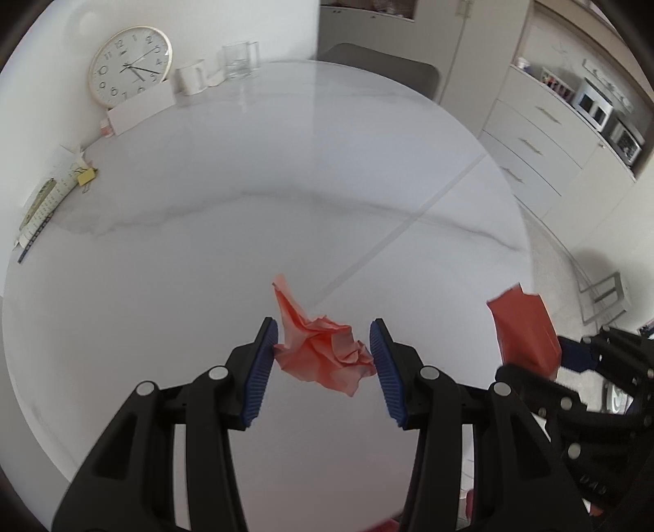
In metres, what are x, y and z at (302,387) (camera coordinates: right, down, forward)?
(-0.018, 0.113, 0.216)

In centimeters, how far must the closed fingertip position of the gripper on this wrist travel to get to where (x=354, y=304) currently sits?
13.3

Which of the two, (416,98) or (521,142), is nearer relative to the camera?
(416,98)

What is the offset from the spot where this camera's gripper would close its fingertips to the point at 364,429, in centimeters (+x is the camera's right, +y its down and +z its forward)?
(4.0, 11.7, 6.6)

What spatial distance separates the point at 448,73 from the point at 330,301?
6.574 ft

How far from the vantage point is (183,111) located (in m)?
0.476

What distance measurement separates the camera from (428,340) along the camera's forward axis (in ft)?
0.793

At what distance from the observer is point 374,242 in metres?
0.299

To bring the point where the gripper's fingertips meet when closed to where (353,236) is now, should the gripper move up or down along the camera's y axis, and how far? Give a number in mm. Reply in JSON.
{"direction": "up", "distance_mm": 71}

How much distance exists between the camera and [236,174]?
1.148 feet

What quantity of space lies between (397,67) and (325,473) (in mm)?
976

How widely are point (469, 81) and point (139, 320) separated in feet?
6.913

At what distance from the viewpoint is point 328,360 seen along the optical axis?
0.299 ft

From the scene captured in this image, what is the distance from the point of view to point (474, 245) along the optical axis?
12.10 inches

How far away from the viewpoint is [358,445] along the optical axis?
188 mm

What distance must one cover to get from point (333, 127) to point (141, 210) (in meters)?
0.370

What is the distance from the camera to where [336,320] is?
0.249m

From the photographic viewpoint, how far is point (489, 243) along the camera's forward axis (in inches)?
12.30

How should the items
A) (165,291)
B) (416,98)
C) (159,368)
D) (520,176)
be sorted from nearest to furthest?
1. (159,368)
2. (165,291)
3. (416,98)
4. (520,176)

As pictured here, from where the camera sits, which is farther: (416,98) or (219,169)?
(416,98)

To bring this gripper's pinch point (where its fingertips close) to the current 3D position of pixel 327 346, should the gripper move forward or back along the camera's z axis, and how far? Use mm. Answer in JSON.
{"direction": "back", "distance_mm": 40}

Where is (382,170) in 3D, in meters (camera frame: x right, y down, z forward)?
(0.096, -0.150, 0.369)

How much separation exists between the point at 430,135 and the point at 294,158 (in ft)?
0.995

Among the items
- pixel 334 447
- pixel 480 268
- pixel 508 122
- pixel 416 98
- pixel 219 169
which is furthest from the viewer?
pixel 508 122

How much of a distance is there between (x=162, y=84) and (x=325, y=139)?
0.499 meters

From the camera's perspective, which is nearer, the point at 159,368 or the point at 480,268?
the point at 159,368

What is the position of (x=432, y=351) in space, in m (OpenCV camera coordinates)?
(0.116, 0.089, 0.236)
